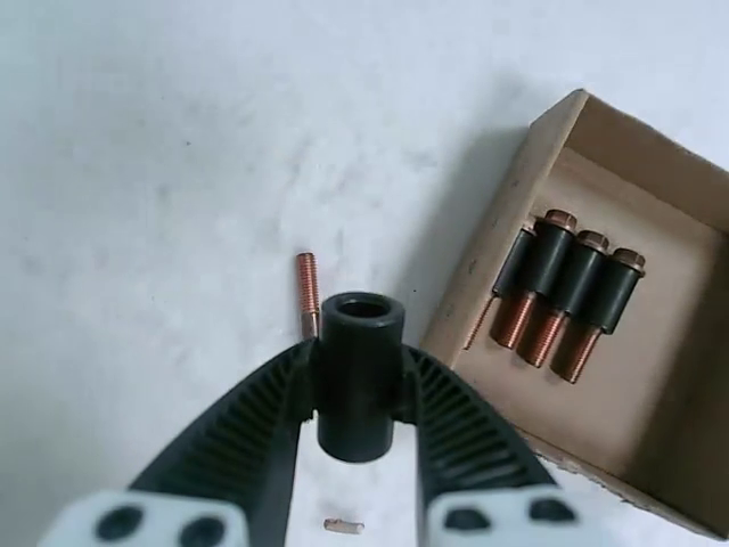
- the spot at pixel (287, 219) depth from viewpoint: 25.6 centimetres.
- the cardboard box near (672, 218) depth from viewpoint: 28.1 centimetres.
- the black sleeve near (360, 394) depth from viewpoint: 12.1 centimetres.
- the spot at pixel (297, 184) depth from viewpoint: 25.7 centimetres.
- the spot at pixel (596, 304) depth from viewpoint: 25.9 centimetres.
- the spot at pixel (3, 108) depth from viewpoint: 24.3 centimetres.
